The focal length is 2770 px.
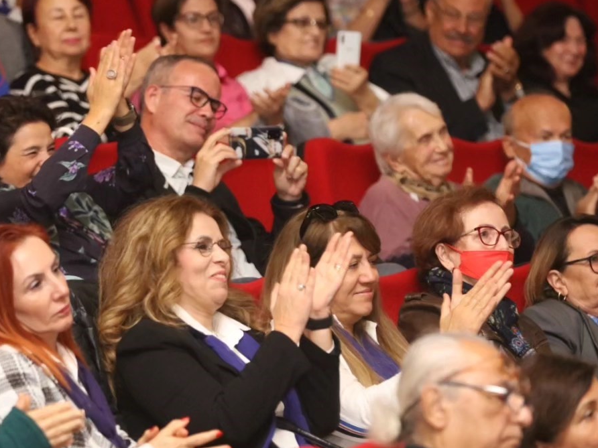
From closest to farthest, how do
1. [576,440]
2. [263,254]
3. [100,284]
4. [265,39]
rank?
[576,440] < [100,284] < [263,254] < [265,39]

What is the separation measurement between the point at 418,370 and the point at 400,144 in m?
3.81

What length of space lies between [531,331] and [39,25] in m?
2.47

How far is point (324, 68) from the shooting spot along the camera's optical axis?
31.0ft

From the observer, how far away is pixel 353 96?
930 cm

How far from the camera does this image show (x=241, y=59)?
9.76 meters

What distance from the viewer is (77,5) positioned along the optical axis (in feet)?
28.2

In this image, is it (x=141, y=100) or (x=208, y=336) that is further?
(x=141, y=100)

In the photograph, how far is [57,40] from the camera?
843 cm

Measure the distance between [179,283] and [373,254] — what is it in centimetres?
73

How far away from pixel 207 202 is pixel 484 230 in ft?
3.22

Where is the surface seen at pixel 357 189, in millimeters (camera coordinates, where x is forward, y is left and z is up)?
(8430, -178, 106)

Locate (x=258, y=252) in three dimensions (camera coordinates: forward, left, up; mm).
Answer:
(7472, 109, -78)

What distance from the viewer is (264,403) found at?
17.0ft

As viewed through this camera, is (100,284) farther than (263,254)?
No

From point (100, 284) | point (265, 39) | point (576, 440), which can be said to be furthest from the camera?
point (265, 39)

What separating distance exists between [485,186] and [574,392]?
9.44 ft

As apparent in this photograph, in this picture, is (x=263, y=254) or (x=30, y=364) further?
(x=263, y=254)

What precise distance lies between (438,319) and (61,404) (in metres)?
2.18

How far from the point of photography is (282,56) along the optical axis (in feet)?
31.1

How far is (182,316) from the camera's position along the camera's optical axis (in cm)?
562

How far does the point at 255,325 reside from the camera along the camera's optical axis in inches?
238

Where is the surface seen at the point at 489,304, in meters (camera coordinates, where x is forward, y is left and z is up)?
(5.85, -0.40, -0.17)
